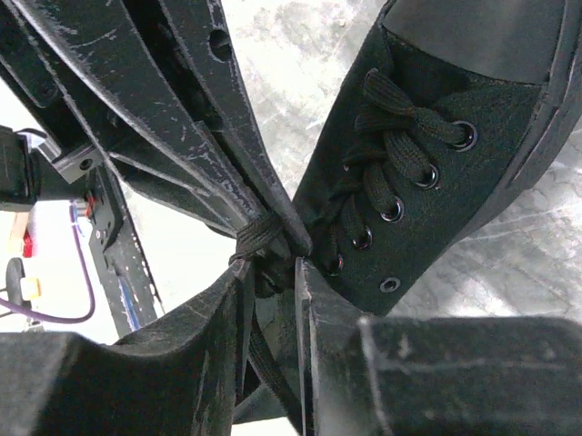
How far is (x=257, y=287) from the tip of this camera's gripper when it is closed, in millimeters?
14

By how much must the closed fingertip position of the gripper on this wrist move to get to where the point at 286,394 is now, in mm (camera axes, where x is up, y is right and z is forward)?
(-49, 5, 0)

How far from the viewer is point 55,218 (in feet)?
2.160

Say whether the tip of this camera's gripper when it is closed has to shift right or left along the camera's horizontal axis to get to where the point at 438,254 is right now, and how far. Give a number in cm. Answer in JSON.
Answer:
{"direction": "right", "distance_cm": 6.0}

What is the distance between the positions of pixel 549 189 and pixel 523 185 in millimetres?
16

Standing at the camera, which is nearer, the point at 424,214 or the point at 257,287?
the point at 424,214

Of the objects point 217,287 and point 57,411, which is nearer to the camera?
point 57,411

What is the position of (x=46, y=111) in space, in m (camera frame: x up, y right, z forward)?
(0.038, -0.086, 0.137)

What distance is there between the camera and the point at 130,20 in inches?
3.95

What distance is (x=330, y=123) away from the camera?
0.599 feet

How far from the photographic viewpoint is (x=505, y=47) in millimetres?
117

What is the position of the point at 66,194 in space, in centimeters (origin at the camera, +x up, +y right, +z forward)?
(2.8, -26.6, 46.4)

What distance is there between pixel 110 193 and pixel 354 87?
14.75 inches

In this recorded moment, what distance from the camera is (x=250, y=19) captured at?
264mm

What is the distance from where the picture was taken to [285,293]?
0.157 m

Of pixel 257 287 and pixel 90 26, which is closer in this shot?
pixel 90 26

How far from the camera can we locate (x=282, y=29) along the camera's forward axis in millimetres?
243

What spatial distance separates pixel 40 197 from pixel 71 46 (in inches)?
16.46

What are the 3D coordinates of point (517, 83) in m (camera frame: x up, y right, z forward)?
(0.041, 0.068, 0.118)

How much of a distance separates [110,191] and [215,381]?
0.427m

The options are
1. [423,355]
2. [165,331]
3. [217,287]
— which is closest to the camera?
[423,355]

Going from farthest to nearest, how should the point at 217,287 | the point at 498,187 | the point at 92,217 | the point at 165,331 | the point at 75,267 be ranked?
the point at 75,267 > the point at 92,217 > the point at 498,187 > the point at 217,287 > the point at 165,331

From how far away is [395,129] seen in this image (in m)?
0.140

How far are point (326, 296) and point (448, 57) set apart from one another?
8.8cm

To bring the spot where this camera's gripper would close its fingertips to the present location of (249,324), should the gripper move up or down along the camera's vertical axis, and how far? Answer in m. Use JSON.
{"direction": "down", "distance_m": 0.020}

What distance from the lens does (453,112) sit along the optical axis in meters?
0.125

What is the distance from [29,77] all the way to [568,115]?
0.165 meters
